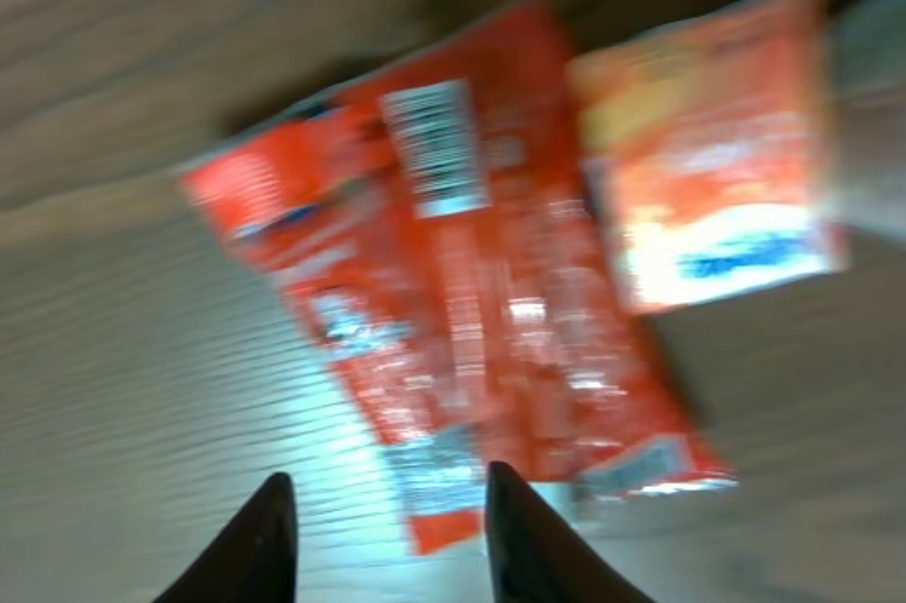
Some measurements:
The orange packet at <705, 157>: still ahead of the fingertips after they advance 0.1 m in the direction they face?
No
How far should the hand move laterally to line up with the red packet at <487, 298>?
Right by 3.1 cm
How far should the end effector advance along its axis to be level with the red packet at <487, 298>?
7.9 cm
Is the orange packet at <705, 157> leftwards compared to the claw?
No
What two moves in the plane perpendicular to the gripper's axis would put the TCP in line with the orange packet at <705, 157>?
Right by 8.4 cm, up by 4.7 cm
